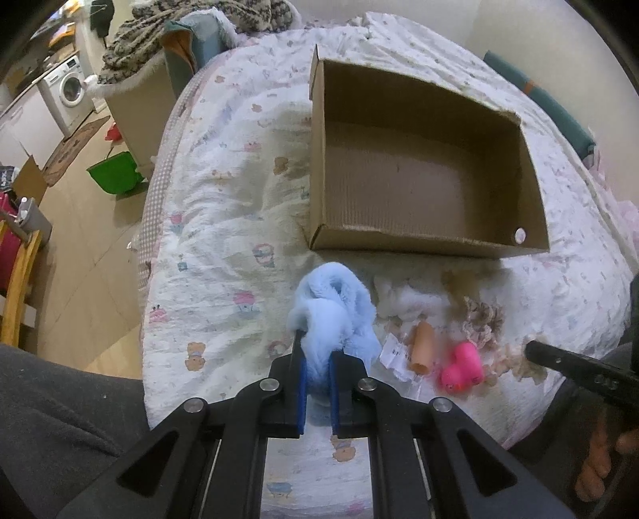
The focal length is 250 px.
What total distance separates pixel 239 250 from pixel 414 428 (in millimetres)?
213

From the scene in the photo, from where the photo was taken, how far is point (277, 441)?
16.3 cm

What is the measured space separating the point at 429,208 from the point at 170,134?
420 millimetres

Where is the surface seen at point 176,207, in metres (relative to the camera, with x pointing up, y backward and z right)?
(0.078, -0.256, -0.169)

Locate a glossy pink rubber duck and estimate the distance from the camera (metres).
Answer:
[463,365], 0.182 metres

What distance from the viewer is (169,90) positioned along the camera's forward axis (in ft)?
1.45

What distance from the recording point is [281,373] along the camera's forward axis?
0.292 feet

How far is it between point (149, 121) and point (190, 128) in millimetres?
518

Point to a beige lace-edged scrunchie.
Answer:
(483, 323)

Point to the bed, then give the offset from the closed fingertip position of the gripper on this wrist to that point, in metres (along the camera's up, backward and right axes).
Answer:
[224,248], offset (0.058, -0.101, -0.092)

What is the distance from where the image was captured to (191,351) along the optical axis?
19.3 centimetres

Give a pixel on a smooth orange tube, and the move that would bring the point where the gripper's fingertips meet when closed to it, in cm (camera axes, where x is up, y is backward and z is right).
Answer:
(422, 347), offset (-3.5, -7.3, 9.8)

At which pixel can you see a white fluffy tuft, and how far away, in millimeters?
(403,298), 210 millimeters

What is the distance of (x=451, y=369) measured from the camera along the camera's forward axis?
191 millimetres

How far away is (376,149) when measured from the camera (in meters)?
0.28

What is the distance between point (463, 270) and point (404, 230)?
0.278ft

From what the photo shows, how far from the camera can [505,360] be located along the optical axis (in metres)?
0.18

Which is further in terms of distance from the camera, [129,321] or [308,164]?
[129,321]

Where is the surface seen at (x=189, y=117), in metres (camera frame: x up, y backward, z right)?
(0.235, -0.284, -0.194)

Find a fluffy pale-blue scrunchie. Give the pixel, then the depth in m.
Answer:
[332,311], 0.115 m

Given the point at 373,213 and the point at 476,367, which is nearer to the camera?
the point at 476,367

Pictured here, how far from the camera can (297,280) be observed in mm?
227
